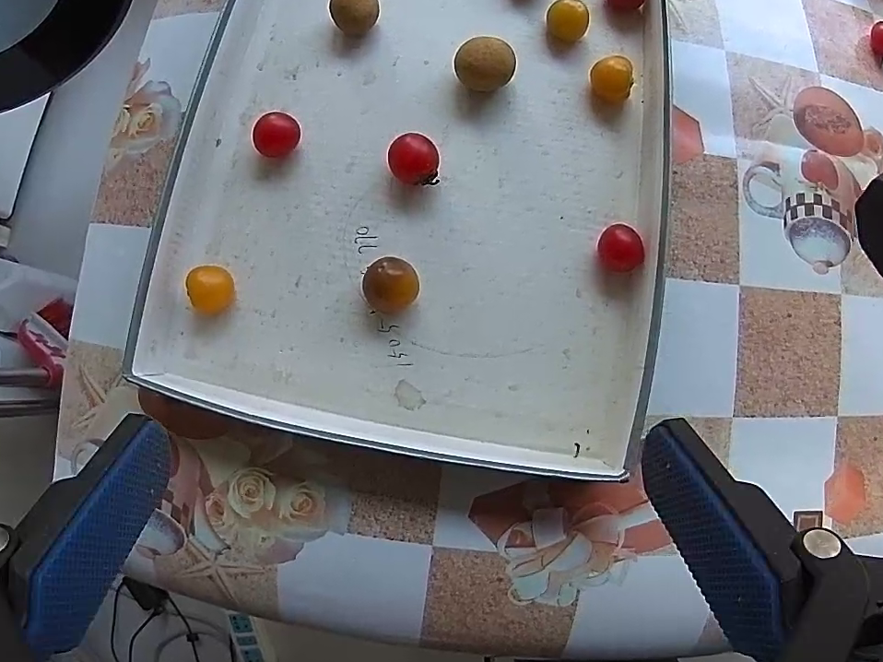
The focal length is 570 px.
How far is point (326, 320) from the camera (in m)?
0.245
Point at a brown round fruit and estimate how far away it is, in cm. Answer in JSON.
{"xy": [487, 60], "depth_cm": 23.9}
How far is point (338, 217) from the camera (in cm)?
25.4
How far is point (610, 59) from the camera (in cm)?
24.3
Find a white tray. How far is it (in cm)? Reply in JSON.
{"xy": [517, 360], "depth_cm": 23.5}
